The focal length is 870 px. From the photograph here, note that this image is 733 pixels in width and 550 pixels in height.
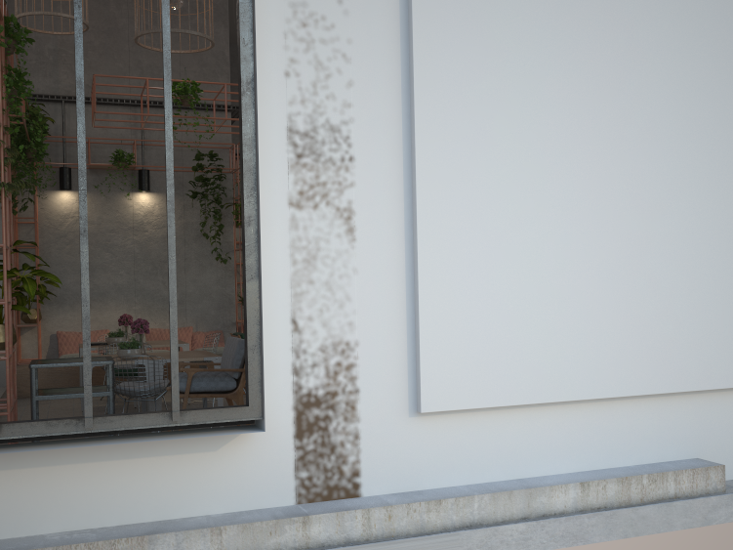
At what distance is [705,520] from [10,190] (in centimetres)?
584

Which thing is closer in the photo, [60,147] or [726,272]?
[726,272]

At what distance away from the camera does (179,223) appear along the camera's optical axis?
1497 centimetres

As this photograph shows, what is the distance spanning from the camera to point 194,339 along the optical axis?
48.5ft

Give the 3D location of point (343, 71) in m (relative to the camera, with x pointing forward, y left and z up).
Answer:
(5.53, 0.15, 1.28)

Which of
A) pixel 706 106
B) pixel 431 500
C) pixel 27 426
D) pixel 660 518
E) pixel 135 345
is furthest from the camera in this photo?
pixel 135 345

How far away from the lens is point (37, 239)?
45.5 feet

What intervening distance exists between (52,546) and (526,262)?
3.36m

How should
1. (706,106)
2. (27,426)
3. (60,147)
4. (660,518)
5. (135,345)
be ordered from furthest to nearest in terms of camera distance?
(60,147), (135,345), (706,106), (660,518), (27,426)

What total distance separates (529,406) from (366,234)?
1656 mm

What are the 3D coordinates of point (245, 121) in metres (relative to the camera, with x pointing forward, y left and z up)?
(5.06, 0.69, 0.88)

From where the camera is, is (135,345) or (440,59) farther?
(135,345)

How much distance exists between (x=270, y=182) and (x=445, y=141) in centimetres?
118

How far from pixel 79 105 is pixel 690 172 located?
4219mm

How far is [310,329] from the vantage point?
5423 millimetres

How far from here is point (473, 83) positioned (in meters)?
5.74

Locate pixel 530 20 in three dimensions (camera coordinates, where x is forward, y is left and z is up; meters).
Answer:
(5.89, -1.12, 1.74)

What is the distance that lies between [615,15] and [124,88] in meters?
10.5

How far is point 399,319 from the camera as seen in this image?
5.61 m

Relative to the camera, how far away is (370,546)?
515cm

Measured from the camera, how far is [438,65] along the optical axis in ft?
18.6

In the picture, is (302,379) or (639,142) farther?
(639,142)

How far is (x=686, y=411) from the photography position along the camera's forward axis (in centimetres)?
632
